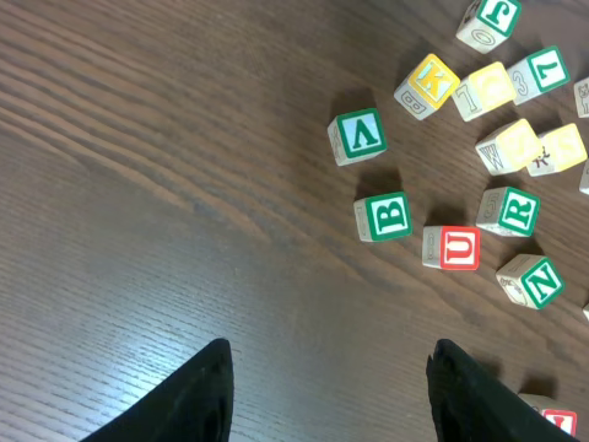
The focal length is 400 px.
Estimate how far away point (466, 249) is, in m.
0.281
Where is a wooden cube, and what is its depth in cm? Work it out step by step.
Position in the image: (528, 276)
Edges: (508, 296), (554, 265)
Apparent span = sqrt((554 - 508)^2 + (296 - 265)^2) = 55 px
Real span: about 4.1 cm
Distance = focal length * real span / apparent span = 400 * 4.1 / 55 = 29.8 cm
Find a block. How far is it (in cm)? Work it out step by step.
Position in the image: (425, 91)
Edges: (406, 109), (447, 67)
Apparent span = sqrt((447 - 406)^2 + (109 - 67)^2) = 59 px
Real span: about 4.0 cm
Distance = focal length * real span / apparent span = 400 * 4.0 / 59 = 27.1 cm
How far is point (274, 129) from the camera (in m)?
0.288
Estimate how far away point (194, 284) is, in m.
0.275
